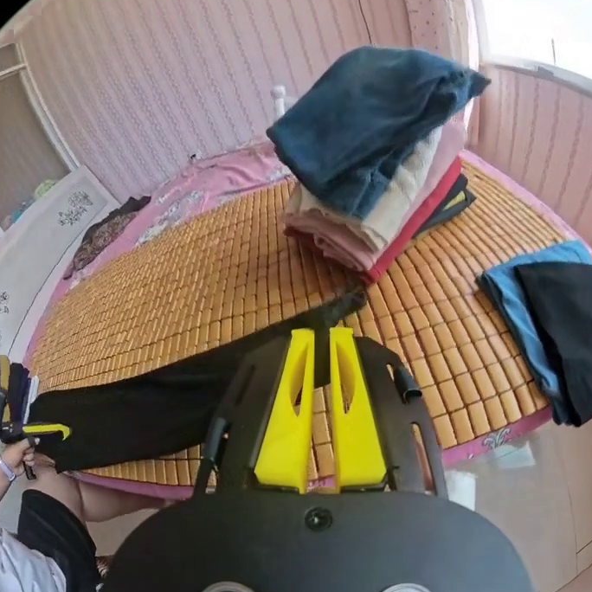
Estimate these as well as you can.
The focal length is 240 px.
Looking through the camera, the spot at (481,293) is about 11.6in away.
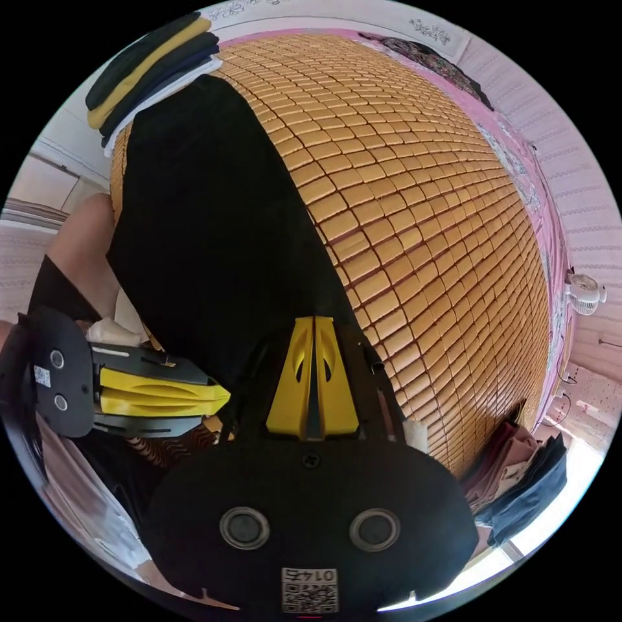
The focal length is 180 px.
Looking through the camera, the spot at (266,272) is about 6.4in away.
